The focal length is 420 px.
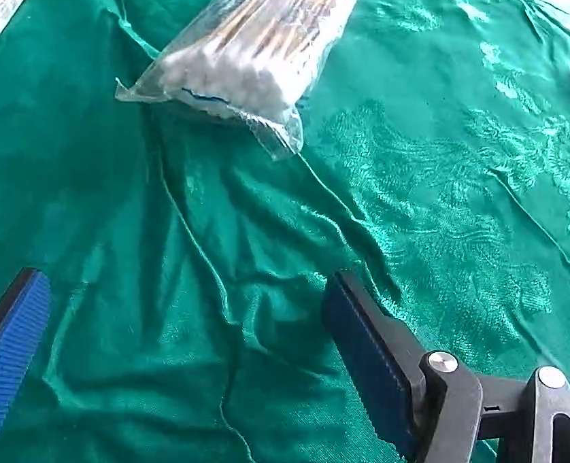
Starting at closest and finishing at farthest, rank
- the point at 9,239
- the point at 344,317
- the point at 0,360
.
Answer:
the point at 0,360 < the point at 344,317 < the point at 9,239

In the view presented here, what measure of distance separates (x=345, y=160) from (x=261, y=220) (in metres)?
0.041

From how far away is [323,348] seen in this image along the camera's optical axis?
0.122 m

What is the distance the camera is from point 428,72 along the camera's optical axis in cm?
18.5

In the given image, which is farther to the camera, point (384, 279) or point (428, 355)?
point (384, 279)

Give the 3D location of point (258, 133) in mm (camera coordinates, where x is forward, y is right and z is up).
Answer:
(148, -9, 35)

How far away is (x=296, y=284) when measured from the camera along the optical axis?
13.1cm

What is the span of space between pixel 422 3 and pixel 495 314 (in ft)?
0.602

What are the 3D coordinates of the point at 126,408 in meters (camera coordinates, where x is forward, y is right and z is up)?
(0.109, -0.043, -0.053)

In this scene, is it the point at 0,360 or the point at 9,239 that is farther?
the point at 9,239

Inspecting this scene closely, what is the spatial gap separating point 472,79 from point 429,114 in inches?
1.61

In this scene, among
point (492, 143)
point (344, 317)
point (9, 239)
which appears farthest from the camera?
point (492, 143)

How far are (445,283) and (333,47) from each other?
124 millimetres

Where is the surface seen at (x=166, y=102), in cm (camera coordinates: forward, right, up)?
(16.1, -4.8, 5.3)

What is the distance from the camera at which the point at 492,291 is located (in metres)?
0.133

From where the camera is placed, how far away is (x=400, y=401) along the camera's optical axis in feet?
0.251

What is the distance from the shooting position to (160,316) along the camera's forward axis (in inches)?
4.87

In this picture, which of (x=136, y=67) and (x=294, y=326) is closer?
(x=294, y=326)

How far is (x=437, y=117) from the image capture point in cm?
17.1

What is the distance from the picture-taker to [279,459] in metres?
0.106

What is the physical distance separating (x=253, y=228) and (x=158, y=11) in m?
0.148

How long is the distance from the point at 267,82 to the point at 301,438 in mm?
114

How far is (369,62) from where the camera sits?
18.7 cm
